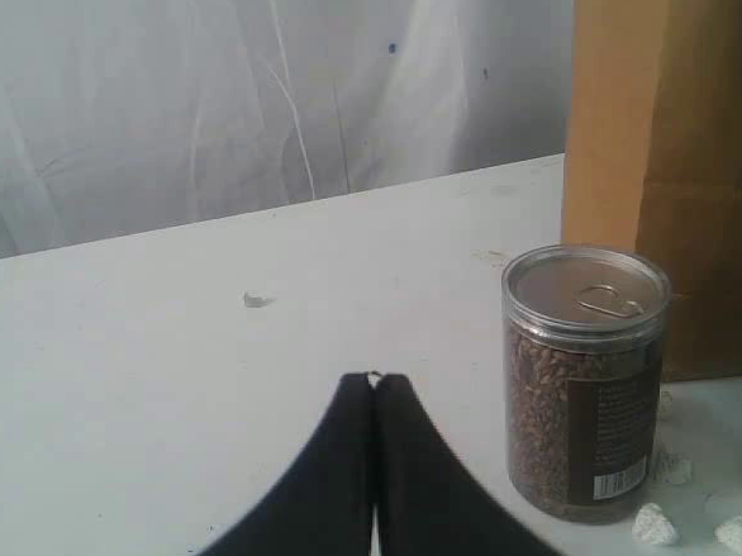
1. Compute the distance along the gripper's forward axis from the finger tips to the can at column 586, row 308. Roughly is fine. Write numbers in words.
One hundred forty-three millimetres
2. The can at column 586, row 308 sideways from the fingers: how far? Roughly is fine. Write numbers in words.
Right: ninety-three millimetres
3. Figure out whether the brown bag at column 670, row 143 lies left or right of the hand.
Right
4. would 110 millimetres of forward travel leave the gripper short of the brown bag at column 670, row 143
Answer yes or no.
Yes
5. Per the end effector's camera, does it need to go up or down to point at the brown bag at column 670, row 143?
Up
